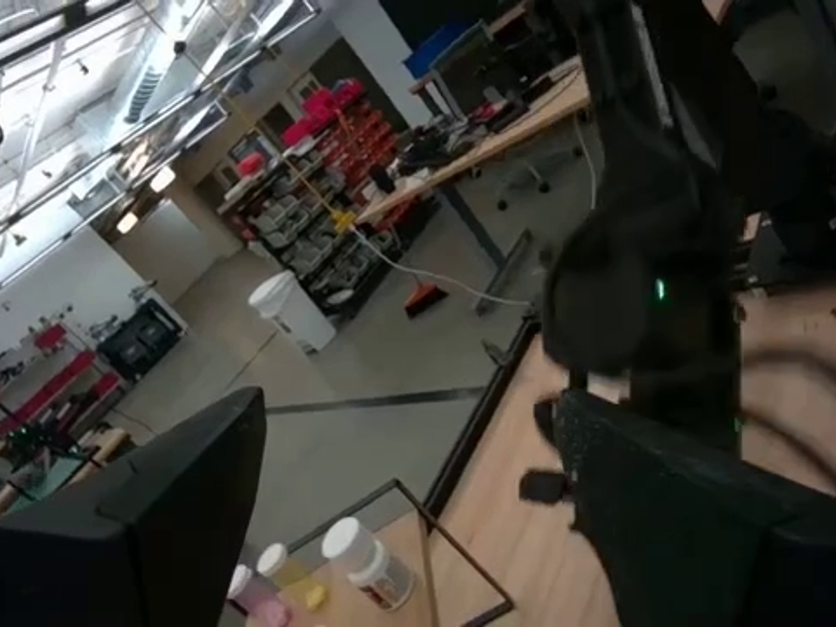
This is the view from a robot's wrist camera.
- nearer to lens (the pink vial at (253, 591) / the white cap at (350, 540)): The white cap
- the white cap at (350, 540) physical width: 1.4 inches
